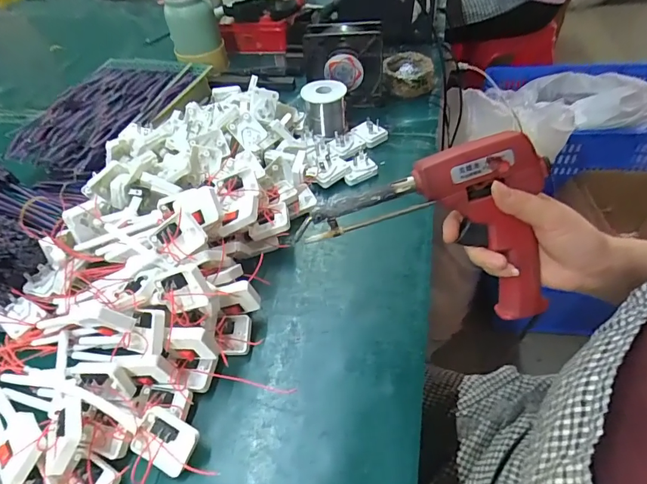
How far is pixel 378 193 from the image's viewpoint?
0.31 meters

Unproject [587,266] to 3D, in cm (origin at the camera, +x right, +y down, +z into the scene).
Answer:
(19.6, 1.8, 31.4)

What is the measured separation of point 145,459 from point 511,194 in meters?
0.35

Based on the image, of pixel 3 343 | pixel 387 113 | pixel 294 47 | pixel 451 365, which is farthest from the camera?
pixel 451 365

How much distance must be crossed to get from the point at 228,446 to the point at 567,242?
314mm

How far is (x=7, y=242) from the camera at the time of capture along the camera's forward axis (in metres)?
0.44

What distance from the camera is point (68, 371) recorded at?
1.305 ft

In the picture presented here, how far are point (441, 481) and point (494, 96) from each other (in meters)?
0.82

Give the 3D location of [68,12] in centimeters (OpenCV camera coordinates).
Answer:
(-69.1, -62.3, 114.4)

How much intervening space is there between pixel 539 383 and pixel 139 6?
1180mm

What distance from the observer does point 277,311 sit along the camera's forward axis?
44.5cm

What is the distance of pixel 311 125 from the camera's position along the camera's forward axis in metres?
0.62

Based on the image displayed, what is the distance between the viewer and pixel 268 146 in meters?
0.57

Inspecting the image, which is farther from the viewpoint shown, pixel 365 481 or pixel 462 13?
pixel 462 13

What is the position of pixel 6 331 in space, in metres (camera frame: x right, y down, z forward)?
(-0.329, 0.093, 0.439)

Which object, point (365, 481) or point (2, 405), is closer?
point (365, 481)

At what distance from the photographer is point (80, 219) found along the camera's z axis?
0.47 meters

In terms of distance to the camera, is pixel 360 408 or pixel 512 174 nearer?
pixel 512 174

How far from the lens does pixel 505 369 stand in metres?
0.50

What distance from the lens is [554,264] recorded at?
0.33 meters

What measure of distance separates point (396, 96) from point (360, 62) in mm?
99

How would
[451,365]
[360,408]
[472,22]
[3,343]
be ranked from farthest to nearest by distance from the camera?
[472,22], [451,365], [3,343], [360,408]

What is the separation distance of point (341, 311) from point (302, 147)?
0.25 m
